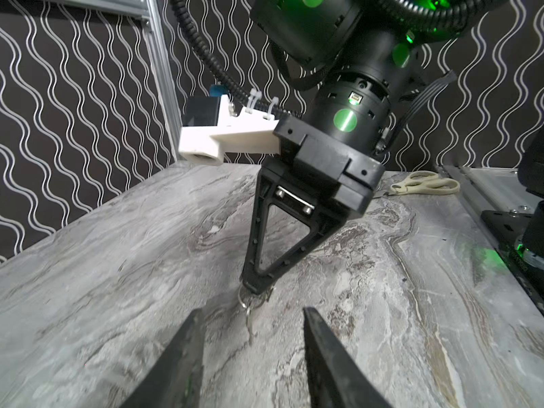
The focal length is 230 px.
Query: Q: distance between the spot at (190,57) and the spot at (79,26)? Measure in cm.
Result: Approximately 25.4 cm.
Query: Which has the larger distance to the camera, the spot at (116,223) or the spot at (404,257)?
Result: The spot at (116,223).
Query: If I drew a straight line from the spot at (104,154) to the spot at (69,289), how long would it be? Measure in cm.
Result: Approximately 35.5 cm.
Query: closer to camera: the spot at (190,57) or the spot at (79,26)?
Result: The spot at (79,26).
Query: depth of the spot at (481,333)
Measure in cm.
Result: Approximately 23.9 cm.
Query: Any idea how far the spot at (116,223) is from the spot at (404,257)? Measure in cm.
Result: Approximately 49.5 cm.
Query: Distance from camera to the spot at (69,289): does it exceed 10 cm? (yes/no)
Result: Yes.
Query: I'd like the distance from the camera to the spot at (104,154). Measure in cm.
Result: Approximately 53.2 cm.
